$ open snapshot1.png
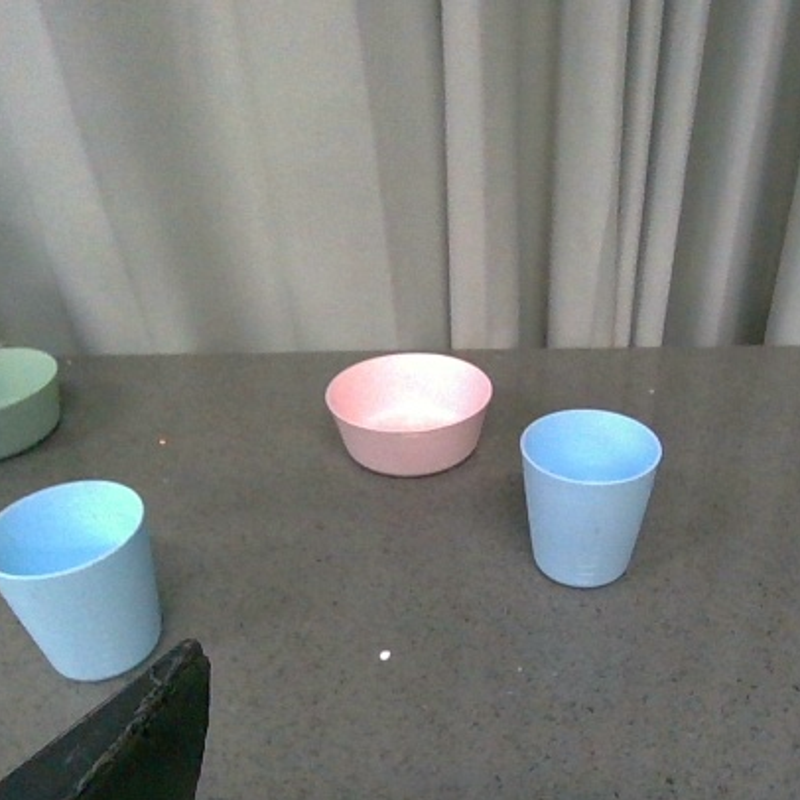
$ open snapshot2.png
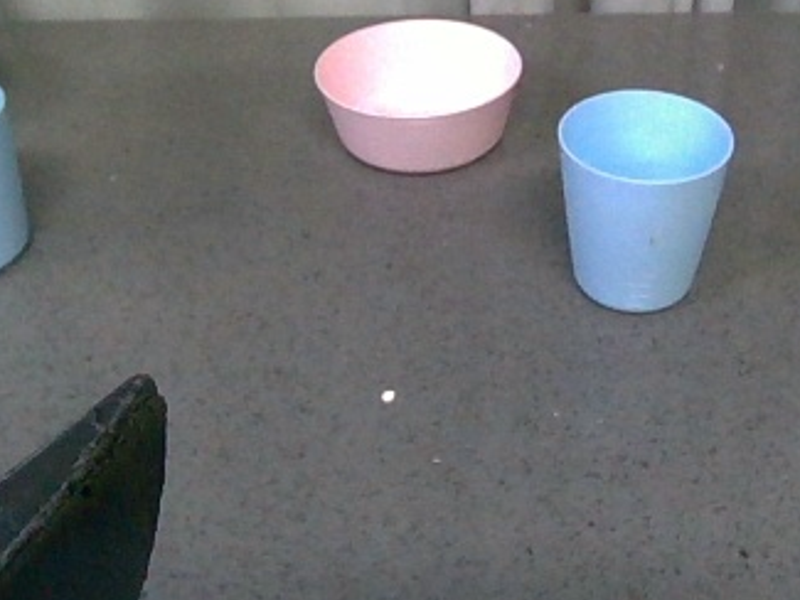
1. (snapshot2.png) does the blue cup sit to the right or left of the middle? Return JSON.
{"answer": "right"}
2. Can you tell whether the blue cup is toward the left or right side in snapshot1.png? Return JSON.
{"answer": "right"}
